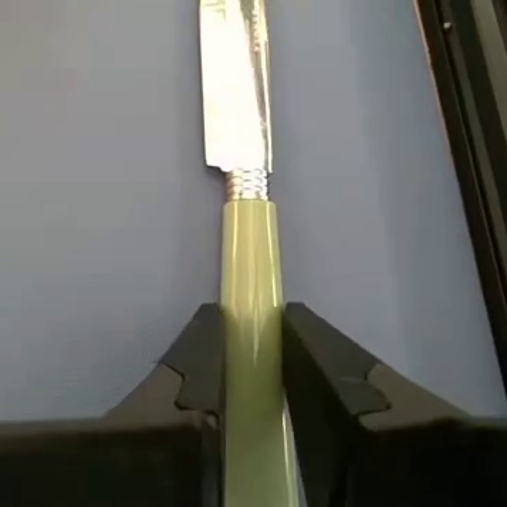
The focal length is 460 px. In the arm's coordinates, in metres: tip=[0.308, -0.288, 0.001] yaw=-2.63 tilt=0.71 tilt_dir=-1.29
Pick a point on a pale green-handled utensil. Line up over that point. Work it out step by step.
Pale green-handled utensil: at (262, 476)
Going straight down, the gripper lands at: (242, 332)
Offset right in the picture: about 0.001 m
Offset up in the picture: about -0.031 m
Picture right, in the arm's axes = (cos(yaw), sin(yaw)) = (cos(-2.63), sin(-2.63)) = (-0.872, -0.490)
Picture up, in the arm's axes = (-sin(yaw), cos(yaw)) = (0.490, -0.872)
Move = offset right * picture right + offset up * picture up = 0.001 * (-0.872, -0.490) + (-0.031) * (0.490, -0.872) = (-0.016, 0.027) m
Target = tip + move = (0.308, -0.288) + (-0.016, 0.027) = (0.292, -0.261) m
Length of the move = sqrt((-0.016)^2 + 0.027^2) = 0.031 m
Lined up to begin with (within 0.02 m)? 0.031 >= 0.02, so no
